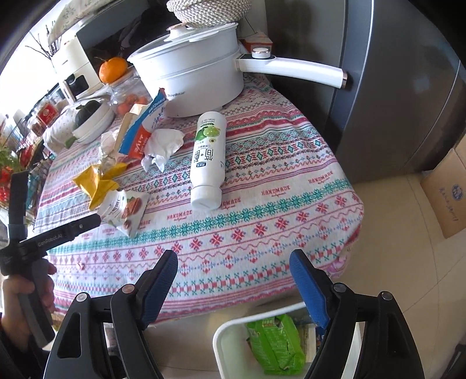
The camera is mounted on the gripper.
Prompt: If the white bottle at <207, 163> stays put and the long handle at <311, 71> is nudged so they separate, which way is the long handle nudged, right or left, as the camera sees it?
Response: Right.

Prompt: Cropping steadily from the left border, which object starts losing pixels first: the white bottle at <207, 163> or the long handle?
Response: The white bottle.

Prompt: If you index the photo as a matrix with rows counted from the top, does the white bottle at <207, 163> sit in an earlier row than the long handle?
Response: No.

